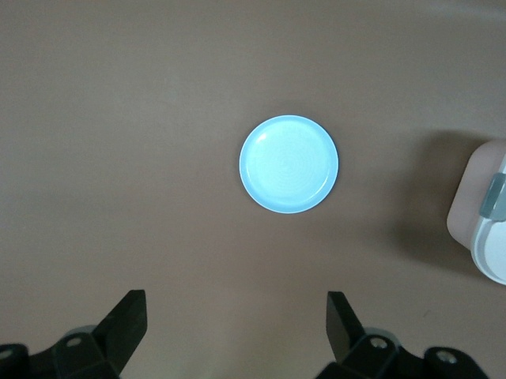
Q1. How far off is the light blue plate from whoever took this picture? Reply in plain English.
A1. The camera is separated from the light blue plate by 0.589 m.

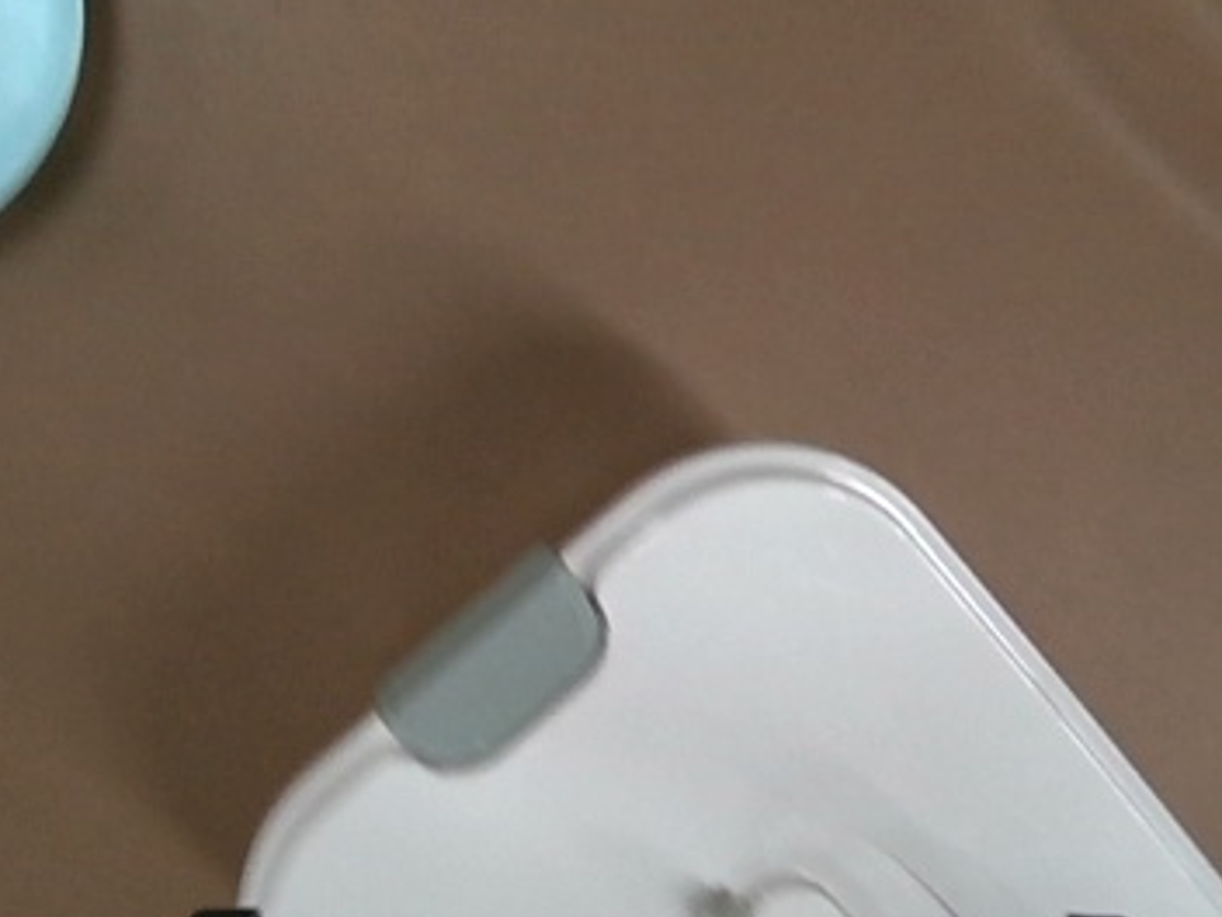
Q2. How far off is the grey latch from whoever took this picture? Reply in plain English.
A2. The camera is separated from the grey latch by 0.367 m.

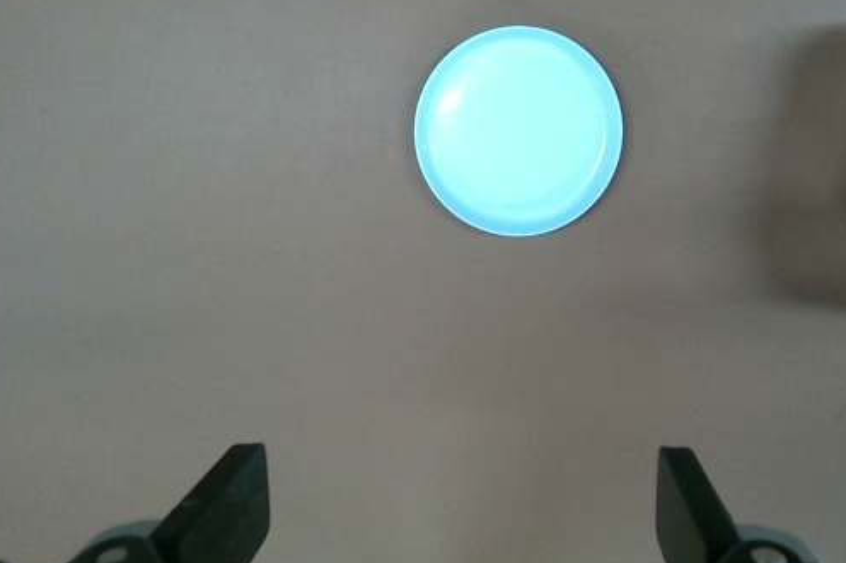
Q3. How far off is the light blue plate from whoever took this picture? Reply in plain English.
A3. The camera is separated from the light blue plate by 0.598 m.

